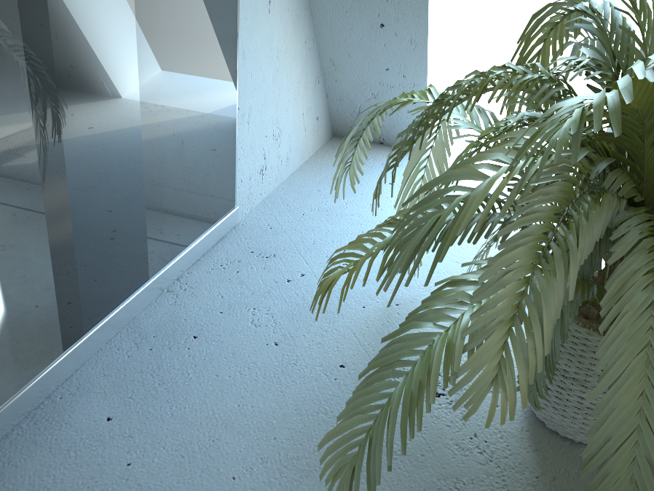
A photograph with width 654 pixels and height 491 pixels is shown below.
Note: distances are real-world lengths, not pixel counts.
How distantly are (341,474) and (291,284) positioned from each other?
0.85m

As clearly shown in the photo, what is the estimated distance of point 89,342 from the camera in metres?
1.38

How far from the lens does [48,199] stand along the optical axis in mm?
1162

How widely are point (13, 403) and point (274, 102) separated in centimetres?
126

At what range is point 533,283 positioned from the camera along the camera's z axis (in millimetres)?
858

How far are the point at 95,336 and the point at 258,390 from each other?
0.37m

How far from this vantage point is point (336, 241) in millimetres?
1969

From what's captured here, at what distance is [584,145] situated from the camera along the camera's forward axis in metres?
1.08

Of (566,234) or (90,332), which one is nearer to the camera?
(566,234)

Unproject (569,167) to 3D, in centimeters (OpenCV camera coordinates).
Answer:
(34, -11, 91)

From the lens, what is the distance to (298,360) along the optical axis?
4.74 ft

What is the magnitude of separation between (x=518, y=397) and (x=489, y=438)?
0.16m

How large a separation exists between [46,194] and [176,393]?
18.4 inches

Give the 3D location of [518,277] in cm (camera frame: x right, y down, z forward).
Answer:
(25, 4, 85)

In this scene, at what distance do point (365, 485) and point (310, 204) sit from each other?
1202 millimetres

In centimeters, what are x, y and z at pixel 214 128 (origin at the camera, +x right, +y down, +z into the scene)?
(-30, -31, 173)

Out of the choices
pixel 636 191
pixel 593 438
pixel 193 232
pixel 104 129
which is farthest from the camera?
pixel 193 232

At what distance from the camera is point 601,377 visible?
2.76 feet

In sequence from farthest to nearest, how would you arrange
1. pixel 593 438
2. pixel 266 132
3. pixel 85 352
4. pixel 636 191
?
pixel 266 132 → pixel 85 352 → pixel 636 191 → pixel 593 438

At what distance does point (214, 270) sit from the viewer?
1759mm

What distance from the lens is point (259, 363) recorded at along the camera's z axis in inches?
56.0

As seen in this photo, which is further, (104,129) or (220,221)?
(220,221)

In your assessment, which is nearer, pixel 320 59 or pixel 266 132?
pixel 266 132
